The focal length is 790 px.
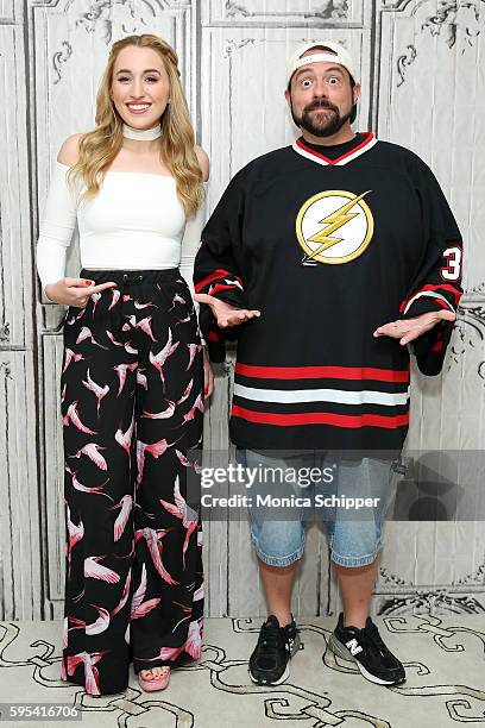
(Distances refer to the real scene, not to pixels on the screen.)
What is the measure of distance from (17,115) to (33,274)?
458 mm

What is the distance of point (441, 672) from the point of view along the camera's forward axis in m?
2.25

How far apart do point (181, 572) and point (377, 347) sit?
32.0 inches

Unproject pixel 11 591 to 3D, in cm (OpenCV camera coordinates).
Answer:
(-74, 73, 253)

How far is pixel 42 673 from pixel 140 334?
1.01 metres

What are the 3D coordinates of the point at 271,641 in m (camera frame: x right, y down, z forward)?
(0.08, 0.79, 2.27)

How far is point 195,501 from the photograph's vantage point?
2.23 meters

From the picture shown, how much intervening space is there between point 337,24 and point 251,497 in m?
1.40

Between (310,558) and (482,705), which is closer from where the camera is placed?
(482,705)

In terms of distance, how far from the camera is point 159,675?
2.15m

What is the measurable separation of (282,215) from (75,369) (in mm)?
675

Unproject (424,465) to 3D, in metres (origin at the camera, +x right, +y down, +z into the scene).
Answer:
(0.59, 0.33, 2.54)

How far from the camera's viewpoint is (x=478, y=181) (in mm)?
2422

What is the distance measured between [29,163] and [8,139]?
87 mm

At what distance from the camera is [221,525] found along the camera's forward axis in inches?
99.9

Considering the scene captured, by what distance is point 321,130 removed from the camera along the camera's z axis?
6.79ft

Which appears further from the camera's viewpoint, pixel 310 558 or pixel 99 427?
pixel 310 558

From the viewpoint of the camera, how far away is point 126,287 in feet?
6.69

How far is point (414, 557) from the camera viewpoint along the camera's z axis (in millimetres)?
2598

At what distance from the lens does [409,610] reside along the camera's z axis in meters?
2.60
